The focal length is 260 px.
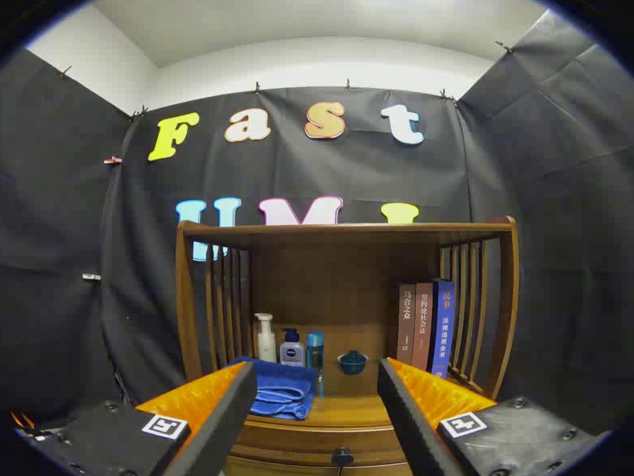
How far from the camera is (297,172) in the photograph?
118.3cm

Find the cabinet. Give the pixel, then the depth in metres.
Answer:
(344,356), 0.586 metres

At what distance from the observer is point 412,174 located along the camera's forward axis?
1179 mm

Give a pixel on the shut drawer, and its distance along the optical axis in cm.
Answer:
[320, 441], 31.2 cm

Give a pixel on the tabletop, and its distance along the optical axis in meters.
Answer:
(352, 412), 0.382 meters

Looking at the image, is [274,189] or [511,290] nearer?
[511,290]

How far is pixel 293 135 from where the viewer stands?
4.005ft

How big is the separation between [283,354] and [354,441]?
0.312m

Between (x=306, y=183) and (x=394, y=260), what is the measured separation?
643 millimetres

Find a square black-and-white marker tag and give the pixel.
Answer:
(164, 426)

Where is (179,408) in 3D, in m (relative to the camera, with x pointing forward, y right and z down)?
(0.073, -0.056, 0.078)

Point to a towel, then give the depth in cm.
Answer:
(283,392), 39.3 cm

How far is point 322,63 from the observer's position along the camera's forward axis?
1377 mm

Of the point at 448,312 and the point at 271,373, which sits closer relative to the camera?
the point at 271,373

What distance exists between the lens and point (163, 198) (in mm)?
1132

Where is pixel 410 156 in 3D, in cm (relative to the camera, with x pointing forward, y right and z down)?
(119.7, 46.0, -47.1)

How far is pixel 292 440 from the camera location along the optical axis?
0.315 m

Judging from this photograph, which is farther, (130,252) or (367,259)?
(130,252)

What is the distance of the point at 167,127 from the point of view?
1214mm

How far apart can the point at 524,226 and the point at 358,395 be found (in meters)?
0.996

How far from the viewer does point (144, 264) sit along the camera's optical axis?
1040mm

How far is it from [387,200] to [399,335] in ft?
2.590
